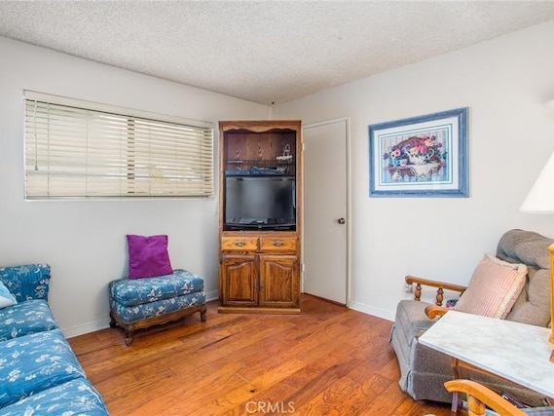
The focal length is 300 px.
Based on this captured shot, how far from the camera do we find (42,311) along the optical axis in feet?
6.44

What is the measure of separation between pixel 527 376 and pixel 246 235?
2.52 m

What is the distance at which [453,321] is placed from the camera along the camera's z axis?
1.39 meters

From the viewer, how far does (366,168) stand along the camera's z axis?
3273 millimetres

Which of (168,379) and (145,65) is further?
(145,65)

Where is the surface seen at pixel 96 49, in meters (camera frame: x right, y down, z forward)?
(-1.54, -1.36, 2.51)

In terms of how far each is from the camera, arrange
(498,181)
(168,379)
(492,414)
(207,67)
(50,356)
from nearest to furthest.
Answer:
1. (492,414)
2. (50,356)
3. (168,379)
4. (498,181)
5. (207,67)

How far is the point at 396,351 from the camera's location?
2331mm

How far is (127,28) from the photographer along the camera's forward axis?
2.22 metres

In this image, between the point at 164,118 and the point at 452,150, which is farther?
the point at 164,118

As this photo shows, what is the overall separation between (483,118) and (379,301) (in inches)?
76.2

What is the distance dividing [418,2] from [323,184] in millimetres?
2002

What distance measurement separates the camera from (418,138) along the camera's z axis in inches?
113

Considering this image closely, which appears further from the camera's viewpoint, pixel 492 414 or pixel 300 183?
pixel 300 183

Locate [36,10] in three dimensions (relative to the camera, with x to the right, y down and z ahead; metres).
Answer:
(-1.63, -1.34, 1.97)

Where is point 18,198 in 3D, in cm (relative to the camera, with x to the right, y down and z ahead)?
(-212, -8, 237)

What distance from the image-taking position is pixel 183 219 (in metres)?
3.37

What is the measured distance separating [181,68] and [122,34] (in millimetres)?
699

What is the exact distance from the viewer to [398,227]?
10.00ft

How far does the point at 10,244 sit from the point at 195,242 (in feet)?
5.43

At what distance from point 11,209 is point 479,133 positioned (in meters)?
3.87

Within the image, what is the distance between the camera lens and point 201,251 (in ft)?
11.6

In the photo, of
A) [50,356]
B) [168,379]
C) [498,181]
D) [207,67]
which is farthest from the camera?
[207,67]
